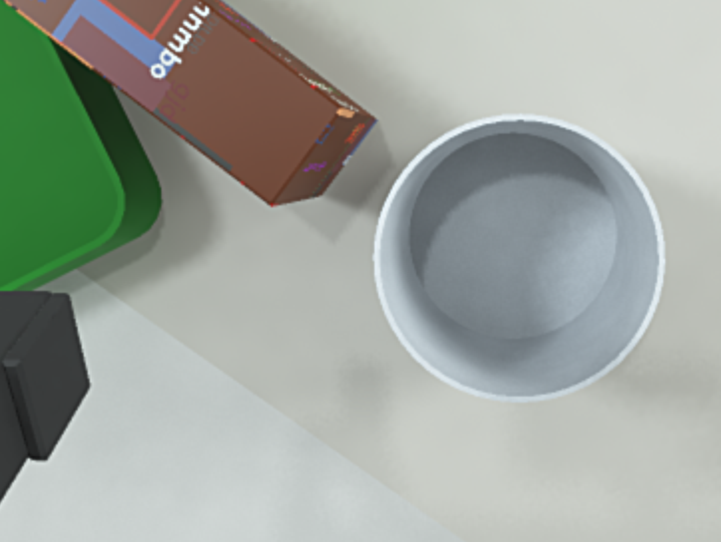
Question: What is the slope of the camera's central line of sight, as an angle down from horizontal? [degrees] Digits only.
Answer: 79

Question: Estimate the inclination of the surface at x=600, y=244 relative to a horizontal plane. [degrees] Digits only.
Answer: 0

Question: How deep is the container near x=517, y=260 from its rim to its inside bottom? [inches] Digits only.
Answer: 2.7

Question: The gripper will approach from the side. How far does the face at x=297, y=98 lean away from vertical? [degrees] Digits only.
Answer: 90

